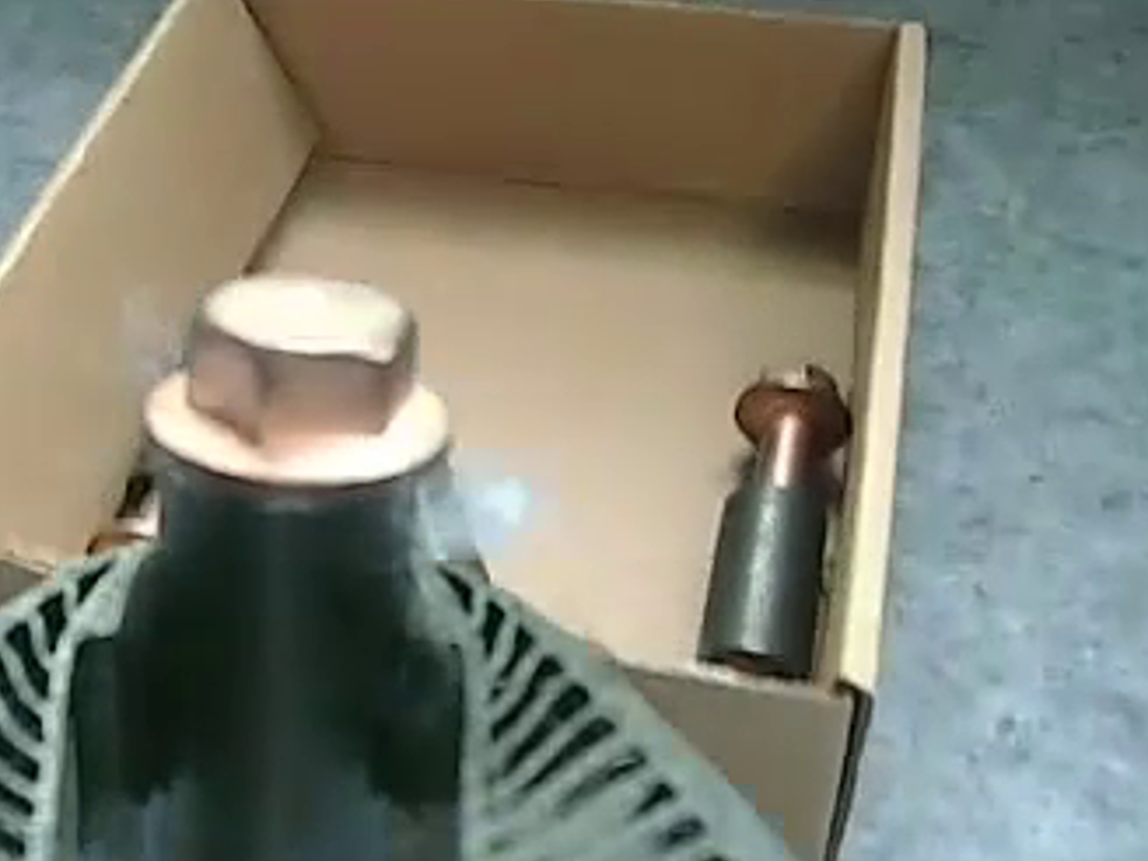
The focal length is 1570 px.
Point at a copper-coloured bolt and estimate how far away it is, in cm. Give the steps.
Pixel: (792, 411)
Endpoints: (769, 372), (816, 465)
Size in pixels = sqrt((816 - 769)^2 + (465 - 372)^2) = 104 px
Actual size ≈ 1.8 cm
Depth = focal length * actual size / size in pixels = 1570 * 1.8 / 104 = 27.2 cm
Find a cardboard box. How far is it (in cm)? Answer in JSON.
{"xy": [628, 208], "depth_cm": 34.8}
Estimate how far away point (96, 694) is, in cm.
10.9
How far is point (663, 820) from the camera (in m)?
0.092
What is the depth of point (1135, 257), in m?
0.324
